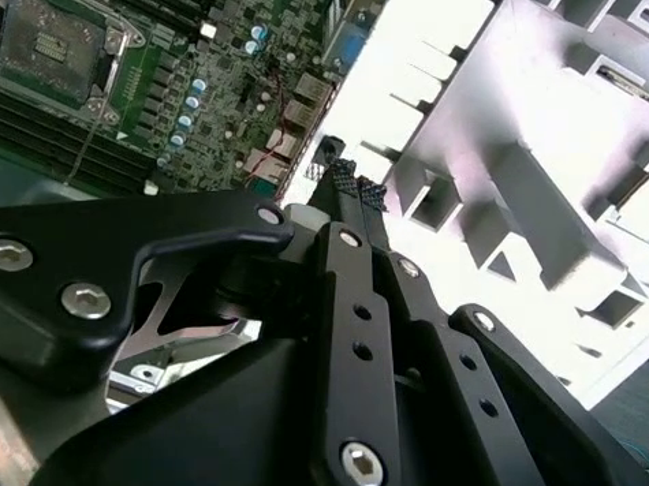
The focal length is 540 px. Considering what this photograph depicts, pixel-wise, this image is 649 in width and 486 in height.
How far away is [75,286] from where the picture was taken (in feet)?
0.239

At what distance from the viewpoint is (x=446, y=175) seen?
386 millimetres

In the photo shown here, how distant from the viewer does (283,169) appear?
33.6 cm

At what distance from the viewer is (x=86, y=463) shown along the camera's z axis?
5.5 cm

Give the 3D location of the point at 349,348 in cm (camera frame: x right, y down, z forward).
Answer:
(0.4, 1.6, 8.4)

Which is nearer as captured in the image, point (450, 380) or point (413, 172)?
point (450, 380)

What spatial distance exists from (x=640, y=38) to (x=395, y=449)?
14.19 inches

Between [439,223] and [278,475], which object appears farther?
[439,223]

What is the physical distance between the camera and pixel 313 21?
318 mm

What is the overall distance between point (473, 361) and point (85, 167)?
0.338 m

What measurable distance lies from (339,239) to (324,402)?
2.07 inches

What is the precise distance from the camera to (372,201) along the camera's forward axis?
0.159m

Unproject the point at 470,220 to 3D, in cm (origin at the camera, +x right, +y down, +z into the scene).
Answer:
(10.9, -1.7, 40.9)

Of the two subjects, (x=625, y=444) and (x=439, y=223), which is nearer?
(x=439, y=223)

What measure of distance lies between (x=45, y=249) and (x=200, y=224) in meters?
0.029

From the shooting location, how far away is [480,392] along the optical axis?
3.48 inches

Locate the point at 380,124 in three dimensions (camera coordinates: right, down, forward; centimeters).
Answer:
(3.8, -8.1, 37.4)

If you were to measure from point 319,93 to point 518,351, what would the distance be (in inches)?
9.60

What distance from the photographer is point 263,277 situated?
0.110m

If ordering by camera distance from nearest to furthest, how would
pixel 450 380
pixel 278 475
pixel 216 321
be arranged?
pixel 278 475, pixel 450 380, pixel 216 321

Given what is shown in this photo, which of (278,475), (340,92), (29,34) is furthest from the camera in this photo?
(29,34)

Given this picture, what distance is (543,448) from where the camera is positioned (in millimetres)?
96

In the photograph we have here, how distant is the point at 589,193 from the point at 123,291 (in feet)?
1.277
